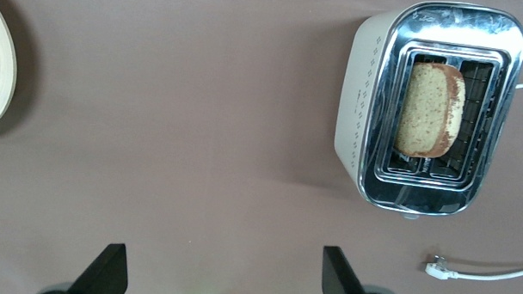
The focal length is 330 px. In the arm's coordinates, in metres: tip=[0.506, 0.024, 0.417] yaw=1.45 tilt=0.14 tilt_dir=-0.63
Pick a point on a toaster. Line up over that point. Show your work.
Toaster: pixel (472, 38)
Where the gripper would land: (257, 110)
Offset right in the picture ~ 0.240 m
Offset up in the picture ~ 0.109 m
Picture right, in the arm's axes = (cos(yaw), sin(yaw)) = (cos(1.45), sin(1.45)) = (0.121, 0.993)
Picture up, in the arm's axes = (-sin(yaw), cos(yaw)) = (-0.993, 0.121)
Move = offset right * picture right + offset up * picture up = 0.240 * (0.121, 0.993) + 0.109 * (-0.993, 0.121) = (-0.079, 0.252) m
New position = tip + move = (0.506, 0.024) + (-0.079, 0.252) = (0.427, 0.276) m
Distance to move = sqrt((-0.079)**2 + 0.252**2) = 0.264 m
Already lined up (within 0.02 m)? 0.264 >= 0.02, so no
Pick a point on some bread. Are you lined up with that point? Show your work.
Bread: pixel (430, 122)
Where the gripper would land: (257, 110)
Offset right in the picture ~ 0.194 m
Offset up in the picture ~ 0.021 m, ignoring height (the point only appears below the landing spot because of the viewpoint)
Picture right, in the arm's axes = (cos(yaw), sin(yaw)) = (cos(1.45), sin(1.45)) = (0.121, 0.993)
Picture up, in the arm's axes = (-sin(yaw), cos(yaw)) = (-0.993, 0.121)
Move = offset right * picture right + offset up * picture up = 0.194 * (0.121, 0.993) + 0.021 * (-0.993, 0.121) = (0.003, 0.195) m
New position = tip + move = (0.506, 0.024) + (0.003, 0.195) = (0.509, 0.219) m
Distance to move = sqrt(0.003**2 + 0.195**2) = 0.195 m
Lined up (within 0.02 m)? 0.195 >= 0.02, so no
